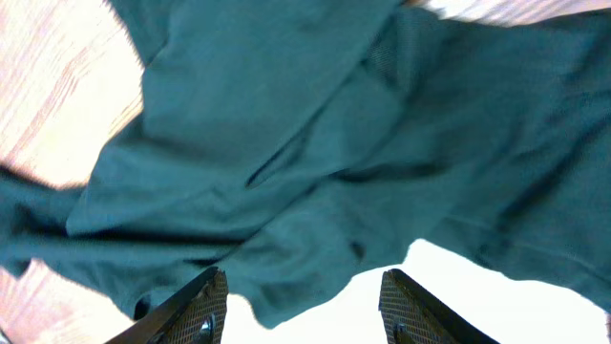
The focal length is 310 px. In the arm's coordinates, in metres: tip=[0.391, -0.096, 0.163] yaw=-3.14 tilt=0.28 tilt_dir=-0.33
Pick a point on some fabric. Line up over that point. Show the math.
Fabric: at (357, 127)
Spot straight below the gripper: (349, 168)
Error right in the picture ≈ 0.004 m
Error up in the picture ≈ 0.028 m
Picture right, in the arm's axes = (cos(yaw), sin(yaw)) = (cos(-3.14), sin(-3.14)) = (-1.000, -0.002)
Picture up, in the arm's axes = (-sin(yaw), cos(yaw)) = (0.002, -1.000)
Move = error right · picture right + error up · picture up = 0.004 · (-1.000, -0.002) + 0.028 · (0.002, -1.000) = (-0.004, -0.028) m
New position = tip + move = (0.391, -0.096) + (-0.004, -0.028) = (0.387, -0.124) m
Length of the move = √((-0.004)² + (-0.028)²) = 0.028 m
Lined up before the move (within 0.02 m)? 0.028 ≥ 0.02, so no
